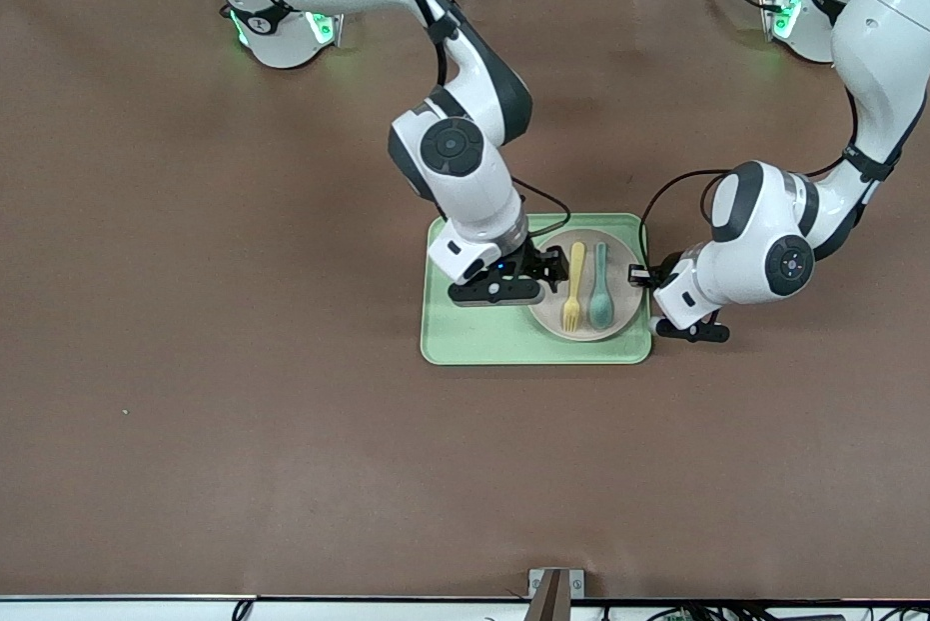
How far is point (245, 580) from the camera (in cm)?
97.6
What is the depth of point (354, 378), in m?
1.08
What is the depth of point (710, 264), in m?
0.84
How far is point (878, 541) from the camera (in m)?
0.98
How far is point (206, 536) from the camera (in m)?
1.00
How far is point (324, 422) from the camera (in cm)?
106.2
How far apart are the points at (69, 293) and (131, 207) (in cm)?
18.0
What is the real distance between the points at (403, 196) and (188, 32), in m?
0.60
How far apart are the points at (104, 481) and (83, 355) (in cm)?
21.8
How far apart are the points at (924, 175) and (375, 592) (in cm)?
116.3
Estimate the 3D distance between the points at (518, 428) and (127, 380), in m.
0.65
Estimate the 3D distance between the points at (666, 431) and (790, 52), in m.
0.79
